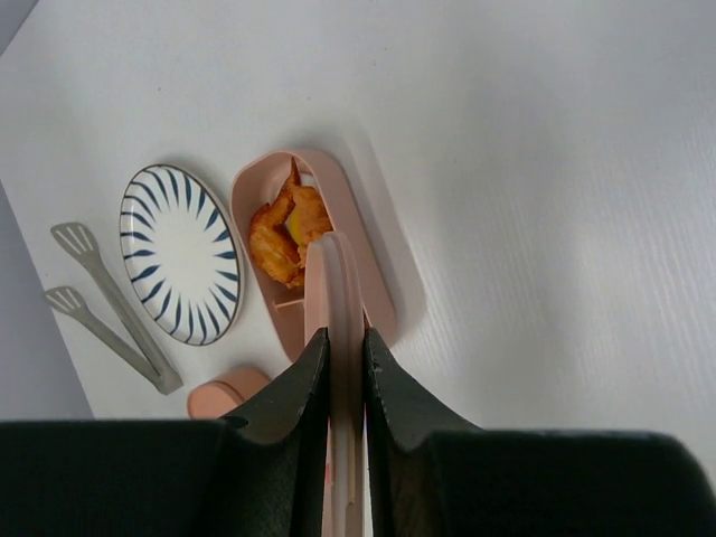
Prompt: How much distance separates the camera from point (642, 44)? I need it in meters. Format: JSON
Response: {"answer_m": 0.233}

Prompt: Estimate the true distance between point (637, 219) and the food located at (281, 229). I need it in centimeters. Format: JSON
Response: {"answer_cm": 26.2}

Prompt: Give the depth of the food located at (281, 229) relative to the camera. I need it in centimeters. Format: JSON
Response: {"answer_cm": 38.0}

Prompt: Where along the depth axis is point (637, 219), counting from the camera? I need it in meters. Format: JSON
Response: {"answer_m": 0.255}

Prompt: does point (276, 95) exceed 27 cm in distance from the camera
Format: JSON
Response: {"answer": true}

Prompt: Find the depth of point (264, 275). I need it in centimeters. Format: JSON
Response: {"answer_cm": 38.4}

